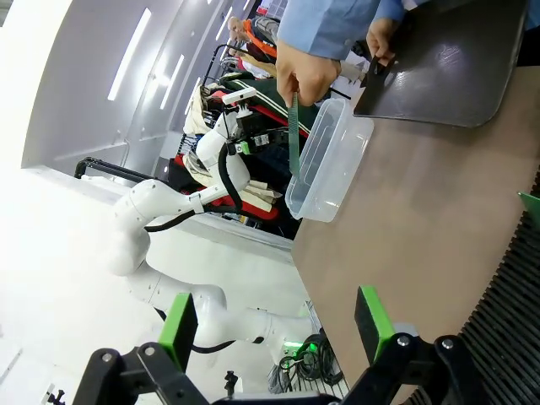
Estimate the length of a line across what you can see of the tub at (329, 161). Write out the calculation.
Physical size ≈ 29.6 cm
Edges: (305, 218), (352, 106)
Apparent size = √((352 - 305)² + (218 - 106)²) = 121 px
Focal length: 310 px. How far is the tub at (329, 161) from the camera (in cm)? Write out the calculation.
Depth = focal length · physical size / apparent size = 310 · 29.6 / 121 = 75.8 cm
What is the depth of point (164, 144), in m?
6.52
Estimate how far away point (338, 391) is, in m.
0.71
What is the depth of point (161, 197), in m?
0.80
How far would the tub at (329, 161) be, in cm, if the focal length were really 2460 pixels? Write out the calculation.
Depth = focal length · physical size / apparent size = 2460 · 29.6 / 121 = 601.8 cm
